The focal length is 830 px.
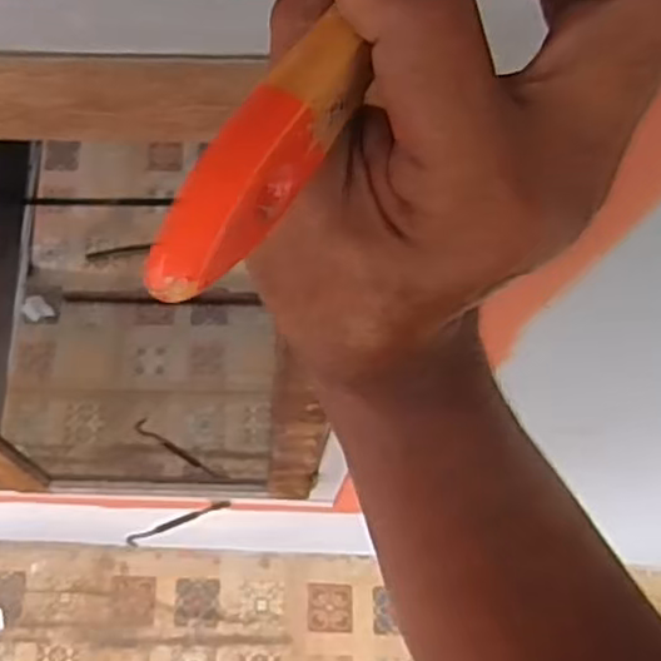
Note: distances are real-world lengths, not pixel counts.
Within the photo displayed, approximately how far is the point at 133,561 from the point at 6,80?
6.374 ft

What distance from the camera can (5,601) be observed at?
2.082 m

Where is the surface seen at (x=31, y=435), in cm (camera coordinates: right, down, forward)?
(-81.9, 28.3, 224.6)

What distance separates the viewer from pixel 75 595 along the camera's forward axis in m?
2.126

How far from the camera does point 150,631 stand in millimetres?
2109

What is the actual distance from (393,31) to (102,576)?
217.5 centimetres

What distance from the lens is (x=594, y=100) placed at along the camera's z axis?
175 millimetres

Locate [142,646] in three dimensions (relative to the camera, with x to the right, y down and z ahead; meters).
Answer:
(-0.465, 0.761, 2.090)

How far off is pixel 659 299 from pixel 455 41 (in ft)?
7.834

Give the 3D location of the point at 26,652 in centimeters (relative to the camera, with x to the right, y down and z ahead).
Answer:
(-73.7, 77.1, 204.5)

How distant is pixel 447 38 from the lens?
160mm

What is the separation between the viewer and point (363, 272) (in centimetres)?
19.3

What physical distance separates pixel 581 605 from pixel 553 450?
2.466m

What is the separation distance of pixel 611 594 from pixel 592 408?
7.854ft

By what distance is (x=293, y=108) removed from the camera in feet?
0.531

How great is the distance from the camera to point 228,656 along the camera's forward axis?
2123 mm

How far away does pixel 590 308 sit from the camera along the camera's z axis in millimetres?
2520

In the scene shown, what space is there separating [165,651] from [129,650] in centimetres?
8.9
